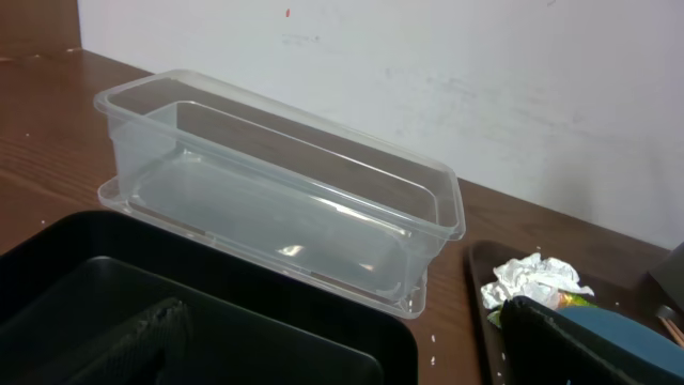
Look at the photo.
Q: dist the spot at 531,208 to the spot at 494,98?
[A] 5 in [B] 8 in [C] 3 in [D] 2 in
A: [B]
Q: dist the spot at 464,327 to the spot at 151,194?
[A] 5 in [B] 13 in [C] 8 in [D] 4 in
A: [B]
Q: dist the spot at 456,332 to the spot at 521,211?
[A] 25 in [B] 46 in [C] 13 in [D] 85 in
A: [C]
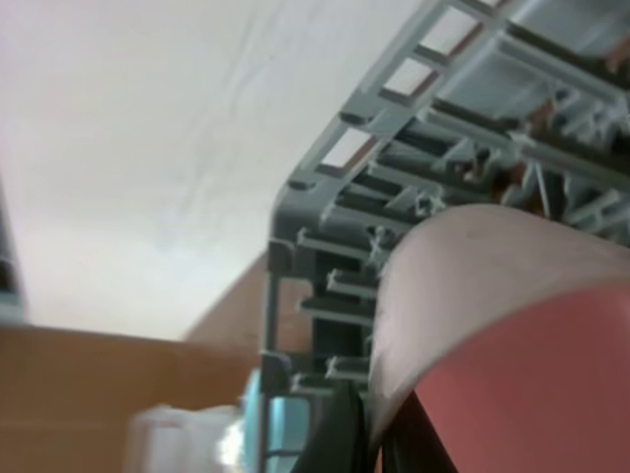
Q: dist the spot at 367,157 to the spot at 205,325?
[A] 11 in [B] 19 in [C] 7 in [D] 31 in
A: [D]
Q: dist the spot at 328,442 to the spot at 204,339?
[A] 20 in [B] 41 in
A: [B]
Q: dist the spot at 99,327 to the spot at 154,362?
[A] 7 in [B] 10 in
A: [A]
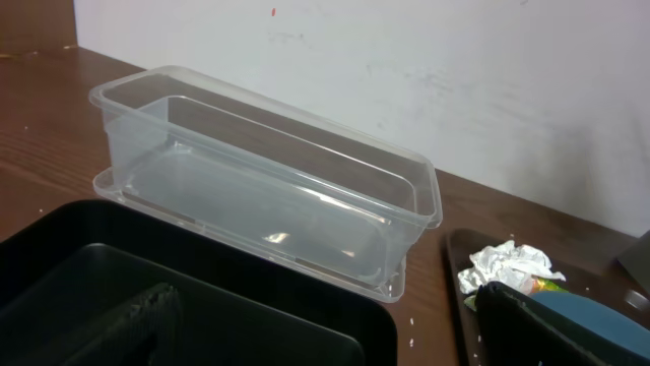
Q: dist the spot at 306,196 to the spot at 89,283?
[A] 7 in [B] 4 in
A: [A]
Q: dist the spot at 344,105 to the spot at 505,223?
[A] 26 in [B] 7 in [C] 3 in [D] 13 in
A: [D]
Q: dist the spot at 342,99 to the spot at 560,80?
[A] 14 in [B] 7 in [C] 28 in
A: [A]
